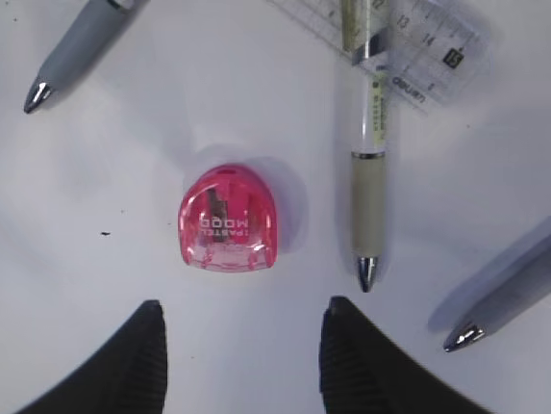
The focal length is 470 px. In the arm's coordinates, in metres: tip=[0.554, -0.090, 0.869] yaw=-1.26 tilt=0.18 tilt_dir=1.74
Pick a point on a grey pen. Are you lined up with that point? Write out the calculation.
Grey pen: pixel (101, 18)
Where the gripper would land: (264, 221)
Error right in the picture ≈ -0.060 m
Error up in the picture ≈ 0.068 m
Picture right, in the arm's axes = (cos(yaw), sin(yaw)) = (cos(-1.26), sin(-1.26)) = (0.306, -0.952)
Picture up, in the arm's axes = (-sin(yaw), cos(yaw)) = (0.952, 0.306)
Move = error right * picture right + error up * picture up = -0.060 * (0.306, -0.952) + 0.068 * (0.952, 0.306) = (0.046, 0.078) m
New position = tip + move = (0.554, -0.090) + (0.046, 0.078) = (0.600, -0.012) m
Length of the move = sqrt(0.046^2 + 0.078^2) = 0.091 m
Lined up (within 0.02 m)? 0.091 >= 0.02, so no
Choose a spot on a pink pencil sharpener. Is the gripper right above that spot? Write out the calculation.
Pink pencil sharpener: pixel (227, 212)
Where the gripper would land: (264, 221)
Error right in the picture ≈ -0.014 m
Error up in the picture ≈ 0.002 m
Picture right, in the arm's axes = (cos(yaw), sin(yaw)) = (cos(-1.26), sin(-1.26)) = (0.306, -0.952)
Picture up, in the arm's axes = (-sin(yaw), cos(yaw)) = (0.952, 0.306)
Move = error right * picture right + error up * picture up = -0.014 * (0.306, -0.952) + 0.002 * (0.952, 0.306) = (-0.002, 0.014) m
New position = tip + move = (0.554, -0.090) + (-0.002, 0.014) = (0.552, -0.076) m
Length of the move = sqrt((-0.002)^2 + 0.014^2) = 0.014 m
Lined up (within 0.02 m)? 0.014 < 0.02, so yes
